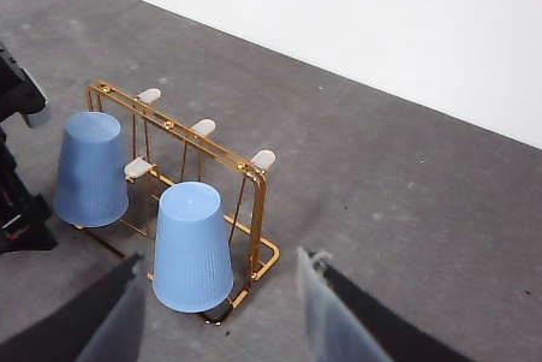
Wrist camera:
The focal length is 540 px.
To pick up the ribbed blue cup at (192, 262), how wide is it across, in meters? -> 0.067 meters.
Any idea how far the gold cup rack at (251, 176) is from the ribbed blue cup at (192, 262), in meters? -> 0.094 meters.
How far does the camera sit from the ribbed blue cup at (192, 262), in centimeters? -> 48.7 centimeters.
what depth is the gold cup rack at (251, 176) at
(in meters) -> 0.485 meters.
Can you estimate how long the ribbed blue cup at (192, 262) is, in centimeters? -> 12.3 centimeters.
